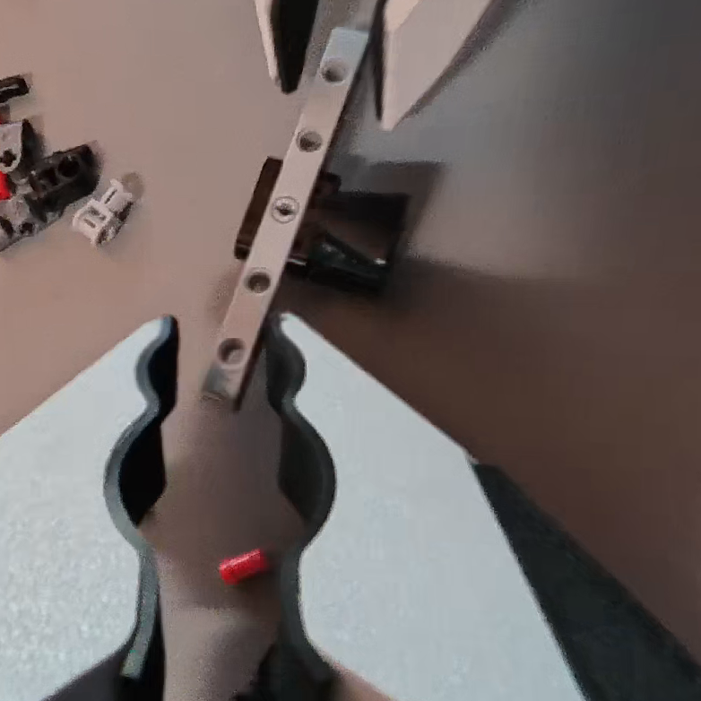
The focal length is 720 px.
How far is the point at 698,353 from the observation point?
0.522 feet

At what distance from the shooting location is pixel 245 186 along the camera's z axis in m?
0.174

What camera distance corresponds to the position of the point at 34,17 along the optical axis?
188mm

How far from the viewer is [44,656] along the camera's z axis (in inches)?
2.51

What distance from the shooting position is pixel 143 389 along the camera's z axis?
0.349ft

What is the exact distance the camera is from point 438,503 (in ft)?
0.297

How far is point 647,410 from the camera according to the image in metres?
0.158
